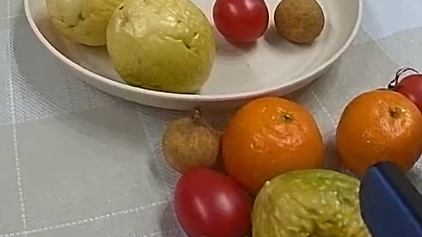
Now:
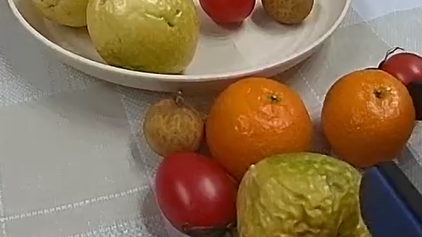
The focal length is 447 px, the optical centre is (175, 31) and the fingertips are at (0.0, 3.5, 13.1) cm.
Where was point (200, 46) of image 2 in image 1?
[216, 66]
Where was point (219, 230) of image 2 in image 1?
out of view
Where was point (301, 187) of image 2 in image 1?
[314, 202]
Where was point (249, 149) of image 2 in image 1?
[264, 166]
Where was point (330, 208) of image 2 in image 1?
[340, 222]
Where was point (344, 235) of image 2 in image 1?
out of view
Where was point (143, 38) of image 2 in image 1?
[162, 59]
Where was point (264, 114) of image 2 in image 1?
[278, 132]
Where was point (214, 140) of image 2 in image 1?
[230, 157]
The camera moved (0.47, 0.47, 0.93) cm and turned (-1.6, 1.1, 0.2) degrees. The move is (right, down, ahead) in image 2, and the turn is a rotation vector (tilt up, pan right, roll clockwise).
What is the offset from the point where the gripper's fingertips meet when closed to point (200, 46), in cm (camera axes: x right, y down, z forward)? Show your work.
Same point in image 1: (216, 66)
Lens distortion: small
Without the rotation = (216, 66) rotated by (1.6, -1.1, -0.2) degrees = (207, 53)
Parallax in x = 207 − 200 = 7 px, too small to triangulate
Estimated depth ≈ 27.3 cm
Right of the camera = (x − centre x) × depth / focal length = (200 − 175) × 27.3 / 447 = 1.5 cm
Down from the camera = (y − centre y) × depth / focal length = (46 − 31) × 27.3 / 447 = 0.9 cm
From the fingertips = (right, down, depth) − fingertips = (1.5, 0.9, 27.3) − (0.0, 3.5, 13.1) = (1.5, -2.6, 14.2) cm
Between the fingers? no
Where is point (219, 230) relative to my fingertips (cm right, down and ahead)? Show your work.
Same point in image 1: out of view, so can't triangulate
Estimated depth ≈ 17.7 cm
Right of the camera ≈ 1.9 cm
Down from the camera ≈ 8.6 cm
From the fingertips = (right, down, depth) − fingertips = (1.9, 8.6, 17.7) − (0.0, 3.5, 13.1) = (1.9, 5.1, 4.6) cm
Between the fingers? no
